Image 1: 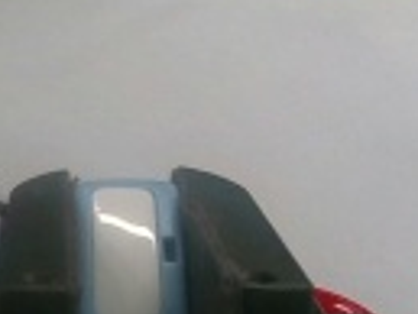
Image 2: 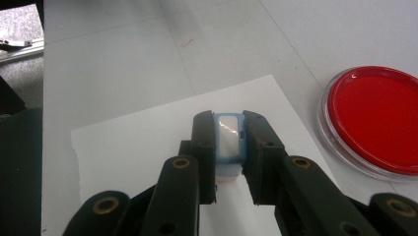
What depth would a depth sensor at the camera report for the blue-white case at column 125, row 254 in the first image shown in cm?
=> 8.9 centimetres
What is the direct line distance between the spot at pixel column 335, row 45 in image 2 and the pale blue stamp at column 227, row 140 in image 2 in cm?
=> 15.9 centimetres
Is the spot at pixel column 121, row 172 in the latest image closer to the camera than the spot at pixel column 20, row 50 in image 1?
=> yes
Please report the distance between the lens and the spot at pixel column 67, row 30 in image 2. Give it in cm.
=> 18.8 centimetres
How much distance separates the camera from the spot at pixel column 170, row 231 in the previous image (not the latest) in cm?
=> 9.2 centimetres
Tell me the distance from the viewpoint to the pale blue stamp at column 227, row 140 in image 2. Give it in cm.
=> 7.9 centimetres
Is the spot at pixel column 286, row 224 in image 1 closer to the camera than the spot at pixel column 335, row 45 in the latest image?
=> no
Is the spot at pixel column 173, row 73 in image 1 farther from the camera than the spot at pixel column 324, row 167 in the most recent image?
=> yes
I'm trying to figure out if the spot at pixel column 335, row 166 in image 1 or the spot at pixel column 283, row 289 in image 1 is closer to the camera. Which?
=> the spot at pixel column 283, row 289 in image 1
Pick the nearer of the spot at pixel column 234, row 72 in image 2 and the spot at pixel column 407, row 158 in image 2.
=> the spot at pixel column 407, row 158 in image 2
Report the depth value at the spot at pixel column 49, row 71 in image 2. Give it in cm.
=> 16.7 centimetres
